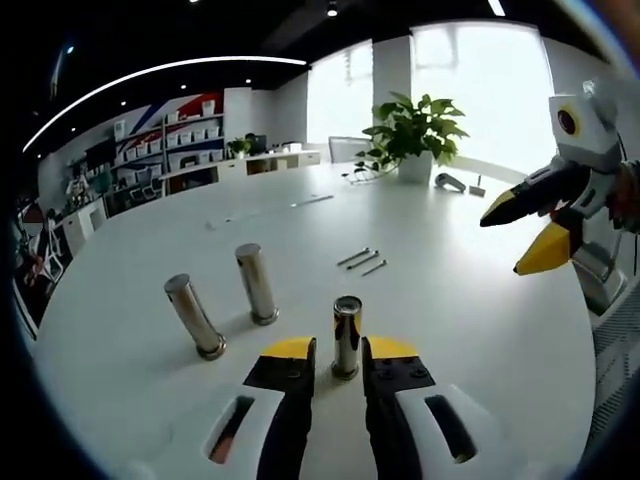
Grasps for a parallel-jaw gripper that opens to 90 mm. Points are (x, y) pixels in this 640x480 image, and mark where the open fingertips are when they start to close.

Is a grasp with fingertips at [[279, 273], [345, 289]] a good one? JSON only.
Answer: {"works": false, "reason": "finger_hits_object"}

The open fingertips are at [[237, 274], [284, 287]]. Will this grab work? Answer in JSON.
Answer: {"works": true}

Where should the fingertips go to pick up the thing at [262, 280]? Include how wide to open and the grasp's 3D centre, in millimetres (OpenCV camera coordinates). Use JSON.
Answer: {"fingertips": [[230, 290], [282, 278]], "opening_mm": 43, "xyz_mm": [-59, 30, 154]}

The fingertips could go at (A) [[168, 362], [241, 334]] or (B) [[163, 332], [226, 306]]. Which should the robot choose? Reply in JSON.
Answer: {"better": "B", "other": "misses"}

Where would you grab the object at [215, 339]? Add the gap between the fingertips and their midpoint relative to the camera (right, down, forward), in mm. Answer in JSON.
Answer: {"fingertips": [[170, 331], [218, 305]], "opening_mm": 43, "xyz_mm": [-96, 50, 116]}

